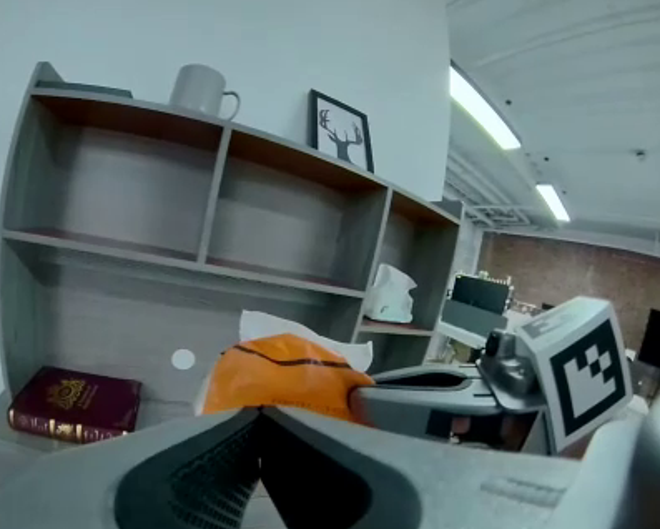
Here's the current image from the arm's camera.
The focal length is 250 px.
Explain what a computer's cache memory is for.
It keeps frequently used data close to the processor so that it can be accessed faster.
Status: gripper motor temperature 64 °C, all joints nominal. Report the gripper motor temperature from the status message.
64 °C
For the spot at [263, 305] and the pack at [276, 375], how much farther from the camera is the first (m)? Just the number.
0.366
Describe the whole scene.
A grey shelf unit stands against a pale wall, with a mug and a framed deer picture on top. Below are a maroon book, an orange package with white material around it, and a gripper with a black-and-white square marker beside it. In the background is an office-like room with ceiling lights and a brick-coloured wall.
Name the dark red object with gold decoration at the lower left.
A thick hardcover book.
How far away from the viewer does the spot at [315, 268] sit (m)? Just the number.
0.574
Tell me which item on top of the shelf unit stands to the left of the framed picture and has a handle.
A mug.
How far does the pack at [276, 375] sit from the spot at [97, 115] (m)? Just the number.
0.463
